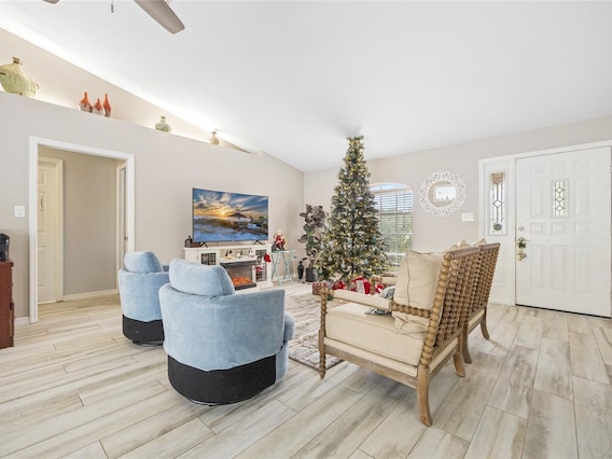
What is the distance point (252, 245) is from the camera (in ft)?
18.2

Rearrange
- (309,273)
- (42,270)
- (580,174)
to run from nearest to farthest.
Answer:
(580,174) < (42,270) < (309,273)

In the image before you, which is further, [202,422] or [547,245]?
[547,245]

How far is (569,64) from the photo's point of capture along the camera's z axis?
2.74m

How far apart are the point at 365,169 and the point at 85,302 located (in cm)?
486

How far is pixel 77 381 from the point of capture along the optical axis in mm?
2150

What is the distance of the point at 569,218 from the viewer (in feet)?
12.0

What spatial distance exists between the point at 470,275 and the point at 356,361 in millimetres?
1004

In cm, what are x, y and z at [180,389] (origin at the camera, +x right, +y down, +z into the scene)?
(-80, 103, 185)

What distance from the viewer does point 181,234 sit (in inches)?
193

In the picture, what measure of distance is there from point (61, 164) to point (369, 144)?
4942 millimetres

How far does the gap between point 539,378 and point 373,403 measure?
134 centimetres

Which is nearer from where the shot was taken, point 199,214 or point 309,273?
point 199,214

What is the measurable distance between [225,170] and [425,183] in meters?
3.63

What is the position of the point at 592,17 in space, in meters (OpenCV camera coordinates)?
(2.37, -1.75, 2.29)

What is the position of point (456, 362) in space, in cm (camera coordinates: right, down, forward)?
(114, 101, 213)

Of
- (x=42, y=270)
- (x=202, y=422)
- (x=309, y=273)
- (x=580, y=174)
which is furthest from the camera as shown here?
(x=309, y=273)

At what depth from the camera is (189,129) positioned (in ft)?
17.1

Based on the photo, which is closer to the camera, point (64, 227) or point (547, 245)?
point (547, 245)

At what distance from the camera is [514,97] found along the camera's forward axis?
3304 millimetres

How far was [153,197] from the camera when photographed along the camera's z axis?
4.55 m

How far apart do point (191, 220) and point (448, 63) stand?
172 inches

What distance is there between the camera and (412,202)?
5.05 metres
